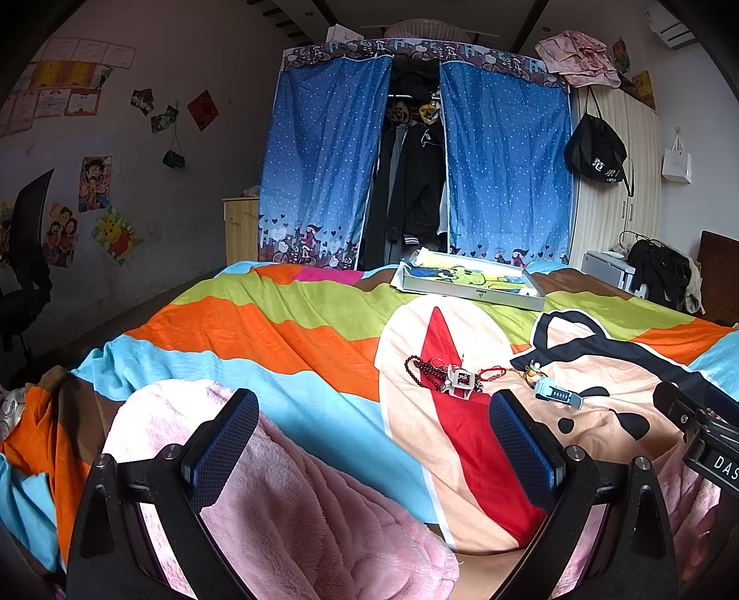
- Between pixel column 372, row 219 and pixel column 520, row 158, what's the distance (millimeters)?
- approx. 816 millimeters
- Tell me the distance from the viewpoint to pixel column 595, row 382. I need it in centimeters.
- approx. 42.4 centimeters
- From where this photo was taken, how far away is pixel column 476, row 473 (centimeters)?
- approx. 27.6 centimeters
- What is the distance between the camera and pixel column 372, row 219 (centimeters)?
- approx. 134.9 centimeters
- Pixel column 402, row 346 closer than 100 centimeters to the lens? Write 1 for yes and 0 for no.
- 1
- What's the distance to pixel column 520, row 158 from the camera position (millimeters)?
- approx. 1095 millimeters
